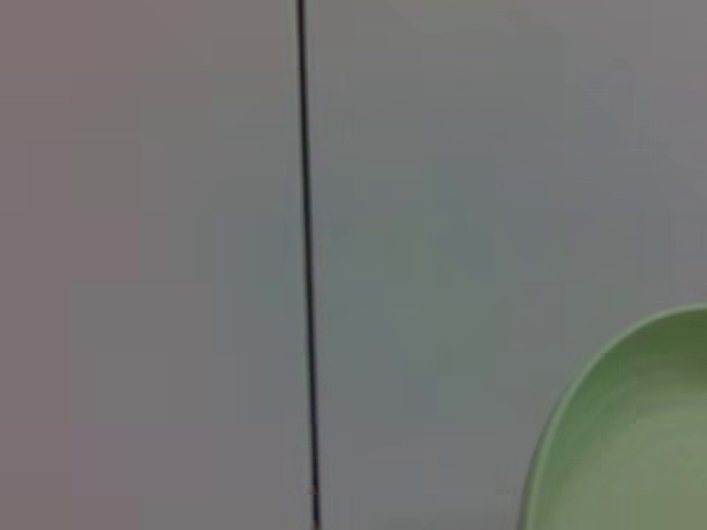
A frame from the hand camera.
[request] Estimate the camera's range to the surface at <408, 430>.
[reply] 352 millimetres
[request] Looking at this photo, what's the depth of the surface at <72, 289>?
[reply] 368 millimetres
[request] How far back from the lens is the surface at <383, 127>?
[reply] 354 millimetres
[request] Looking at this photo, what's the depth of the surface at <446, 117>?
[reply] 351 millimetres
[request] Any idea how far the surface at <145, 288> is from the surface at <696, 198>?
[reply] 288 millimetres
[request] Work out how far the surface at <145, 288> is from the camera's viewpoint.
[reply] 364 millimetres
